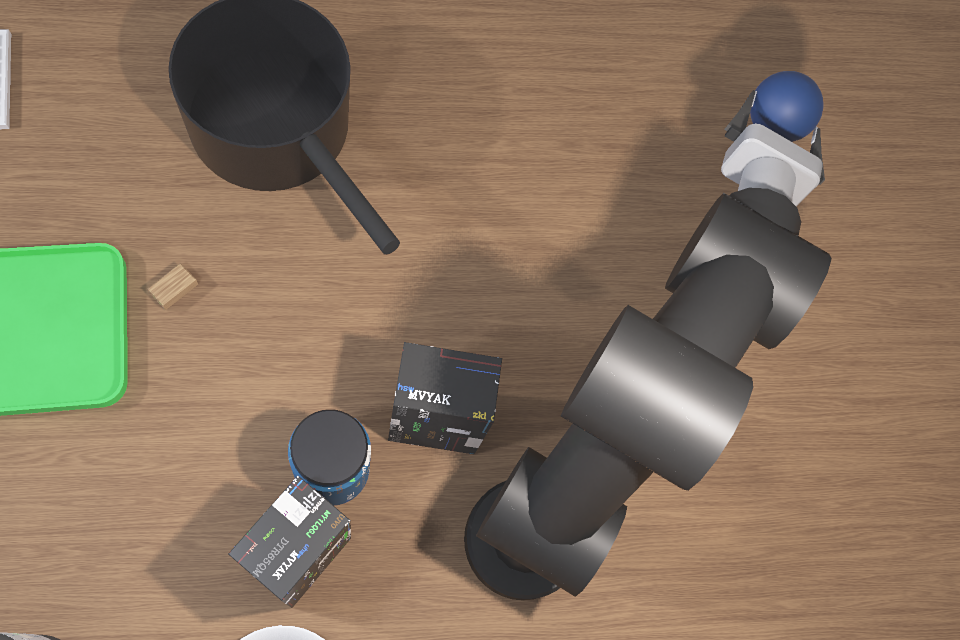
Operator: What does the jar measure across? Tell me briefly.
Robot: roughly 8.8 centimetres
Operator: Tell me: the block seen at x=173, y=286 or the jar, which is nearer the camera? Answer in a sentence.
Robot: Pretty sure it's the jar.
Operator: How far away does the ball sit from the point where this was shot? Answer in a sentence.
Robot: I'd say 99.8 centimetres.
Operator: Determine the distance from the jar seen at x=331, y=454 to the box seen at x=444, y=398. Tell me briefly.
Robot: Somewhere around 12.5 centimetres.
